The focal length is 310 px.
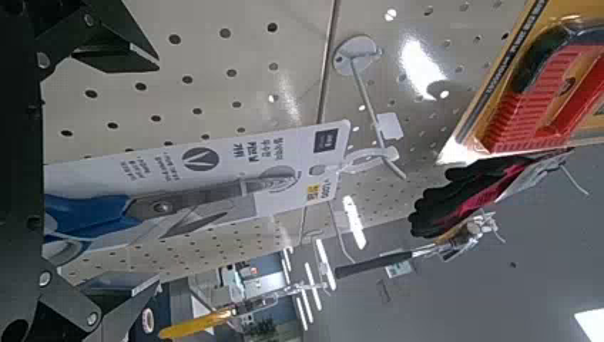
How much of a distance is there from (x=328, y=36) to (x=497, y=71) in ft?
0.343

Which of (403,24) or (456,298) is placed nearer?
(403,24)

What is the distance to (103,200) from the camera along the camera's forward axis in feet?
0.479

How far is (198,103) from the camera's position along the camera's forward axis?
0.723 feet

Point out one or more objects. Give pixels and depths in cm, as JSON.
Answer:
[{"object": "scissors", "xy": [187, 200], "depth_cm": 16.3}]

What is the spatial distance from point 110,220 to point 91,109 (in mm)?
90

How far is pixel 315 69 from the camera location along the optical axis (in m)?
0.226

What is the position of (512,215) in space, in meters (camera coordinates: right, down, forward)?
(1.106, 0.219, 1.633)

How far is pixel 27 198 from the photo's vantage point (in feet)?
0.223

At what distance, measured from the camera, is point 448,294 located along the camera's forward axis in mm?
2167

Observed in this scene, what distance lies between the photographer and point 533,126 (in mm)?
202

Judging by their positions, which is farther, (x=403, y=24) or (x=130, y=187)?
(x=403, y=24)

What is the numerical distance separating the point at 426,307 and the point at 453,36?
2596 millimetres

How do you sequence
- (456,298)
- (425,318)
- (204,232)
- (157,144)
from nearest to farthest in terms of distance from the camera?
(157,144) → (204,232) → (456,298) → (425,318)

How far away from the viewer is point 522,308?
1612 mm

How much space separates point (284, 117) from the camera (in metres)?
0.259

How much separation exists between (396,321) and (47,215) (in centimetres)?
319.5

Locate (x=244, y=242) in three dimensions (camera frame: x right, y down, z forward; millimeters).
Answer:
(-89, 102, 461)
